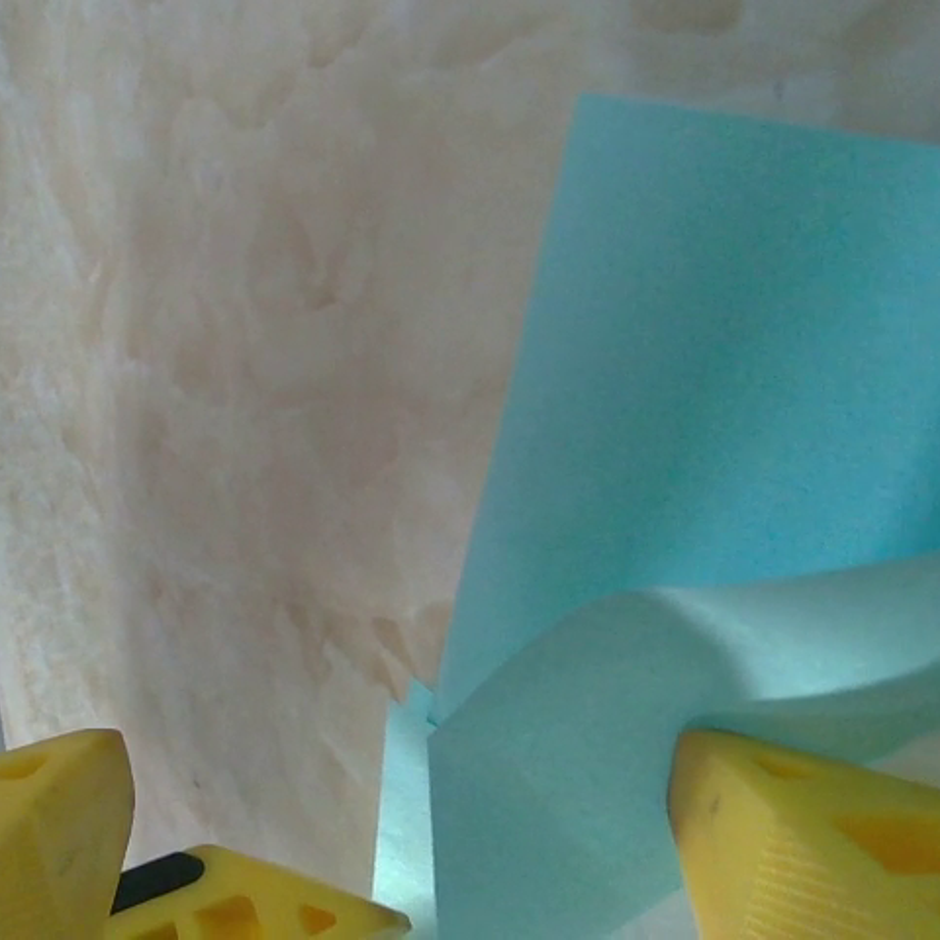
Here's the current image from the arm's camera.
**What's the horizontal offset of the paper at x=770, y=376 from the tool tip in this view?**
Looks like 4.3 centimetres right.

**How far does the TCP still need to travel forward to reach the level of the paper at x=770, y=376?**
Roughly 1.6 centimetres.

